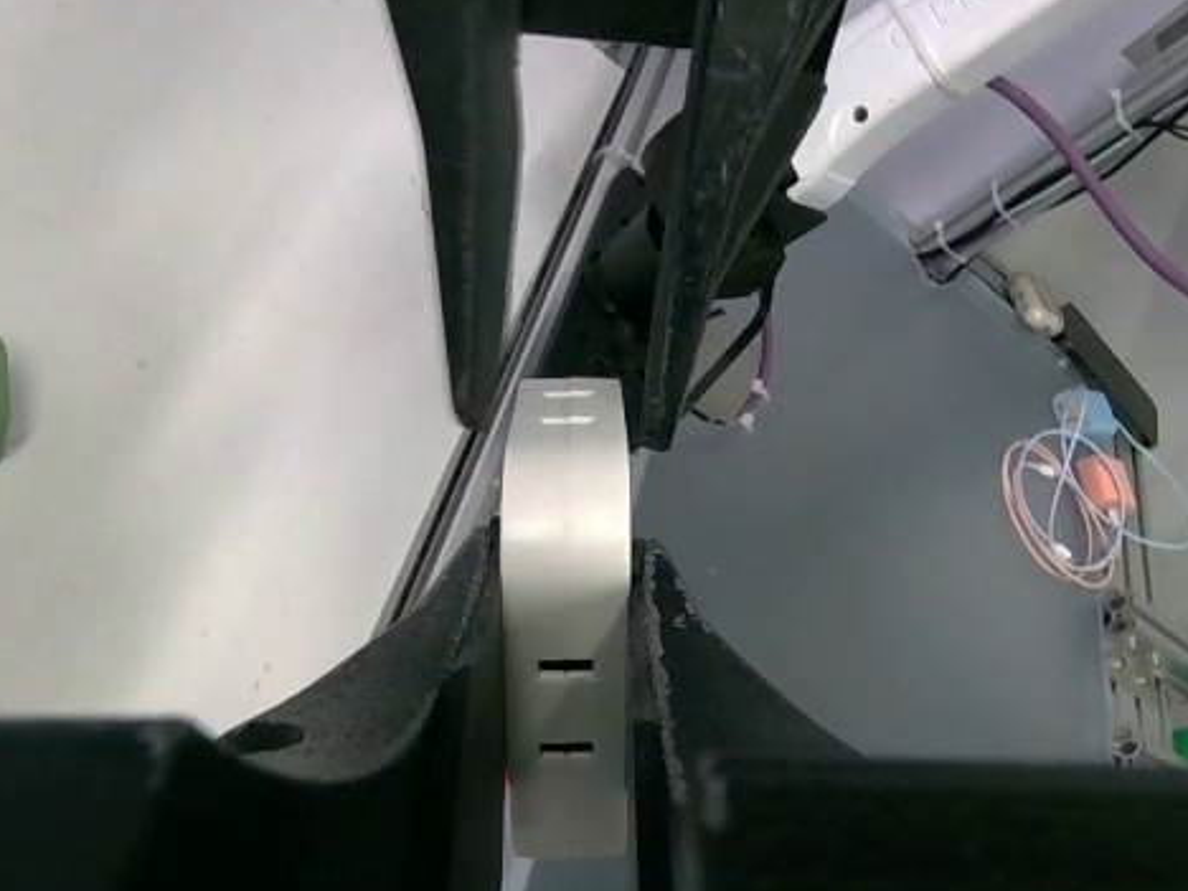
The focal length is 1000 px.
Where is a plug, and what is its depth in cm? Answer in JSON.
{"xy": [567, 638], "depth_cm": 12.7}
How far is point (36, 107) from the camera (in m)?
0.434
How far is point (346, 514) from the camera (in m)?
0.439
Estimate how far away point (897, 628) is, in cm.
62.0
